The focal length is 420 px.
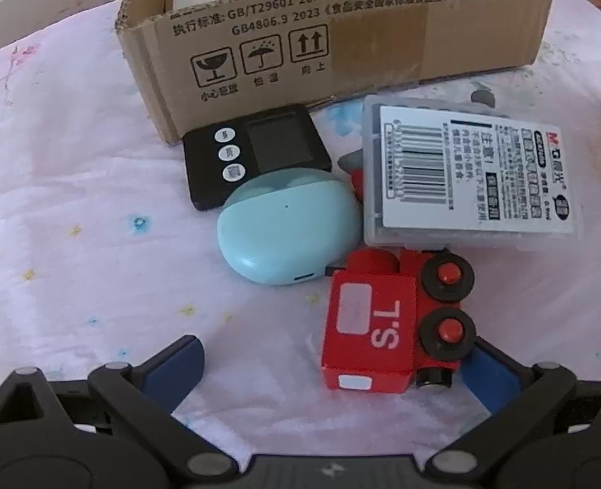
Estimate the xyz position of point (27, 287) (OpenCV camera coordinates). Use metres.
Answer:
(-0.136, 0.021, 0.174)

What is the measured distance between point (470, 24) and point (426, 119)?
11.2 centimetres

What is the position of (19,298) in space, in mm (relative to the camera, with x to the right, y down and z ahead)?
(-139, 26, 170)

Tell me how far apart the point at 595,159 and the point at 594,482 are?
0.712 ft

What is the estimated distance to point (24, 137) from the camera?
23.6 cm

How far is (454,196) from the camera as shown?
0.446ft

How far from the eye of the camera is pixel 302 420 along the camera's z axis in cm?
13.9

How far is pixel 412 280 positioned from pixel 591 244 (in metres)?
0.109

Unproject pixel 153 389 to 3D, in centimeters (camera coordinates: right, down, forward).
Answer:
(-4.2, 4.1, 10.8)

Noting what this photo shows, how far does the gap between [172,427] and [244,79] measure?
6.75 inches

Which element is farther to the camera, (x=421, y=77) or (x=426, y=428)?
(x=421, y=77)

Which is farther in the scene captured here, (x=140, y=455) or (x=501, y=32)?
(x=501, y=32)

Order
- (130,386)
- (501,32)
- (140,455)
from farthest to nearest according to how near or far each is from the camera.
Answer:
(501,32) → (130,386) → (140,455)

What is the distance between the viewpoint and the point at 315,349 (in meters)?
0.154

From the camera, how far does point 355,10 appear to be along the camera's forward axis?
0.589ft

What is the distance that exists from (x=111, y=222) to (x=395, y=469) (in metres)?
0.180

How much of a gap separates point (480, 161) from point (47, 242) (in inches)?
8.04

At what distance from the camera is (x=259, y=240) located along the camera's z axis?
6.27 inches

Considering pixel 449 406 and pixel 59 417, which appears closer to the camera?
pixel 59 417

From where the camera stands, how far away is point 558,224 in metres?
0.134

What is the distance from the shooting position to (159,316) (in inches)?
6.53

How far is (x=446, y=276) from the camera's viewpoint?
0.134 m

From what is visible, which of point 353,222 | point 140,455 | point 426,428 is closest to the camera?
point 140,455
